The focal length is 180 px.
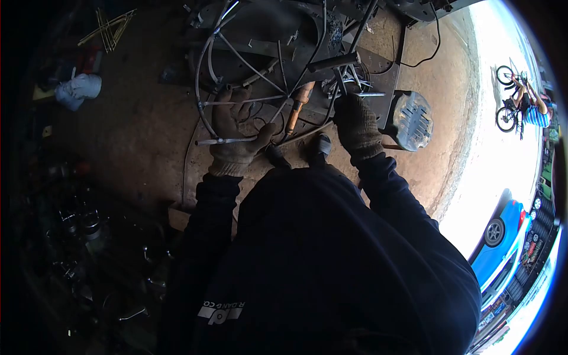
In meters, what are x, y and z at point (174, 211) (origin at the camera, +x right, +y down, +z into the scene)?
(-0.925, 0.235, 1.260)

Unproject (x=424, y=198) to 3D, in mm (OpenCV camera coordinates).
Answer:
(1474, 165, 1563)

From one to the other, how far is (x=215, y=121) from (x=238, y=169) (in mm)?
95

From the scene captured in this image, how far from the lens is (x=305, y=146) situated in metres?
1.231

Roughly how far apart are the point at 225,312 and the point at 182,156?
1386 mm

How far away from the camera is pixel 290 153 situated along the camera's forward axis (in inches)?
49.11

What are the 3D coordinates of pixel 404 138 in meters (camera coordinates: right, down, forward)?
(0.601, -0.230, 0.778)

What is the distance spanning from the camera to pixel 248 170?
1289mm

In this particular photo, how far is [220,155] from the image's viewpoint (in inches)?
11.40

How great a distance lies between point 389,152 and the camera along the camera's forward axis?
4.189ft

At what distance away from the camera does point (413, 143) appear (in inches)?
30.96

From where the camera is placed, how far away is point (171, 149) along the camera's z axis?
1242mm

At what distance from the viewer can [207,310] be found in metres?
0.153

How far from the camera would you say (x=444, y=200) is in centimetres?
167.3
